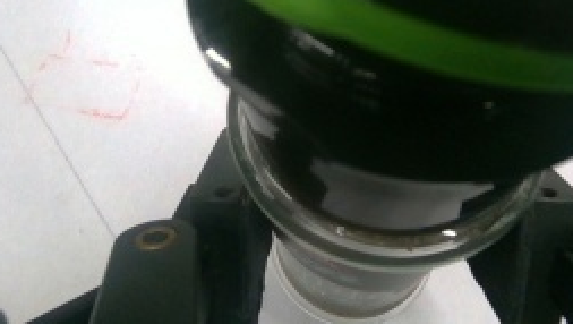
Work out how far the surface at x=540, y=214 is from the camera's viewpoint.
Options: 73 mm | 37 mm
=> 73 mm
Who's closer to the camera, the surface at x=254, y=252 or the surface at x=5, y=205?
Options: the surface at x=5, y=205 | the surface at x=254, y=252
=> the surface at x=254, y=252
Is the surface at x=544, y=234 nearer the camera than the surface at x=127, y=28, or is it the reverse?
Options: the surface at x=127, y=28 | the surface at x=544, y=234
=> the surface at x=544, y=234
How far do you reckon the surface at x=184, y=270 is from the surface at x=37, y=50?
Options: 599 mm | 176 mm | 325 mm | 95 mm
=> 176 mm
